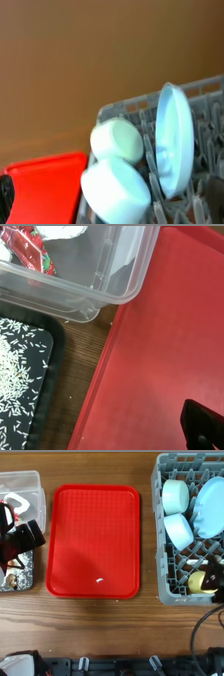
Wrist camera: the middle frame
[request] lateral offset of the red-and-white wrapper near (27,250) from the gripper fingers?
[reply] 6.0 centimetres left
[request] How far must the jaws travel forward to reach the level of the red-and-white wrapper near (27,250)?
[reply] 16.2 centimetres
